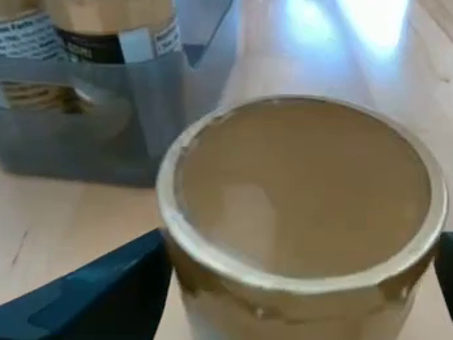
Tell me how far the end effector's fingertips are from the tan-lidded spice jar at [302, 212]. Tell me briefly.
Roughly 1.4 centimeters.
